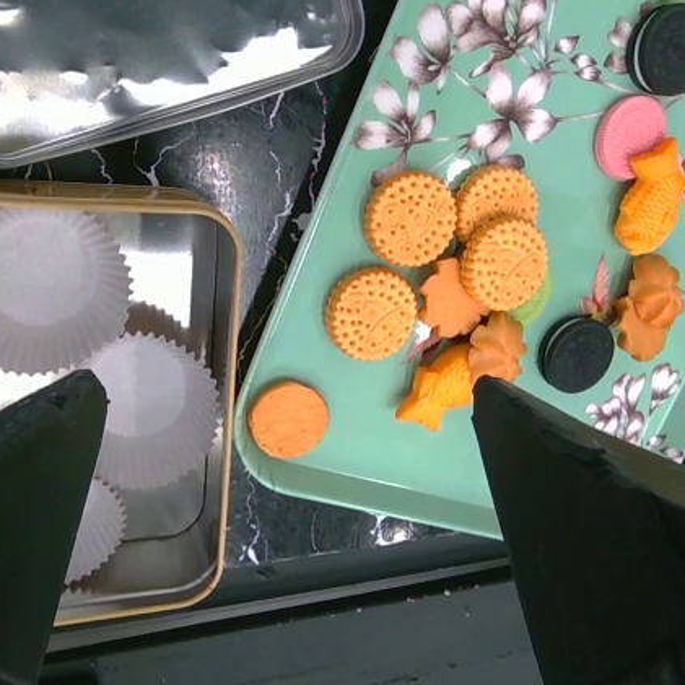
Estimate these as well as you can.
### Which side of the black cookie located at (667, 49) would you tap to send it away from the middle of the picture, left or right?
left

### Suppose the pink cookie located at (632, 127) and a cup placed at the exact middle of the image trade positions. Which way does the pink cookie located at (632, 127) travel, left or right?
left

